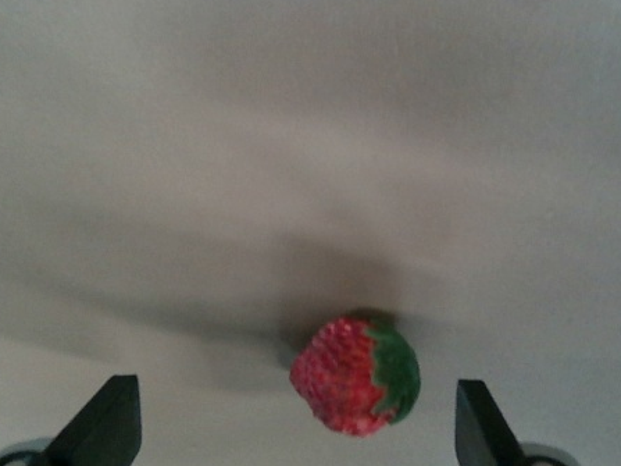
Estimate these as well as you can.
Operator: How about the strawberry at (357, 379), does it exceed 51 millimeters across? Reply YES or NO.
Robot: NO.
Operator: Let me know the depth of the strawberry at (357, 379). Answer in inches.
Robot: 5.7 inches.
